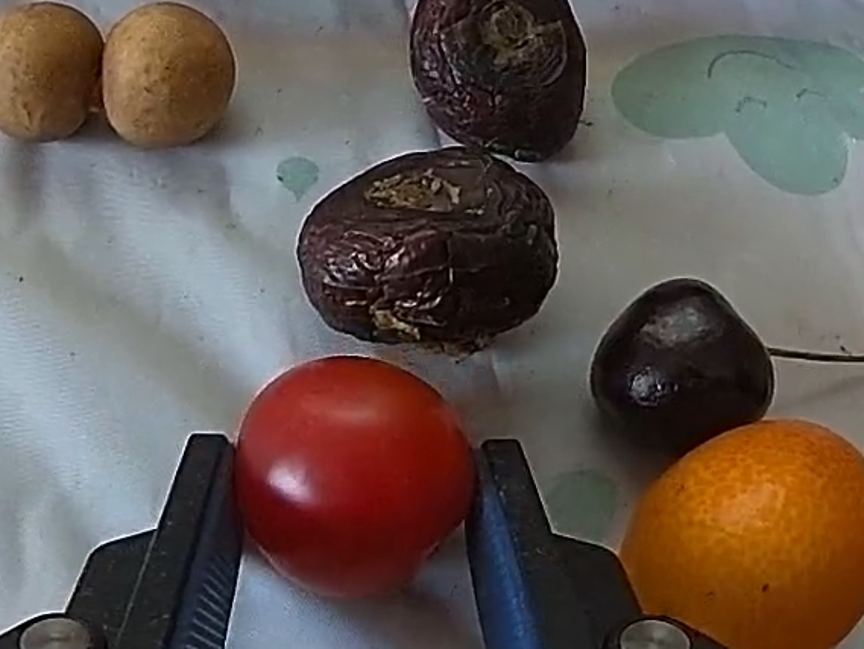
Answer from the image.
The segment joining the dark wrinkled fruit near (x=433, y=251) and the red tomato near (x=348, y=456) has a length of 3.3cm.
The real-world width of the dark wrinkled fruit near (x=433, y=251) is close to 3.7cm.
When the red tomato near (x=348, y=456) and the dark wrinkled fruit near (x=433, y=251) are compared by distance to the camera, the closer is the red tomato.
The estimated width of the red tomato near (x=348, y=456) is 2.9cm.
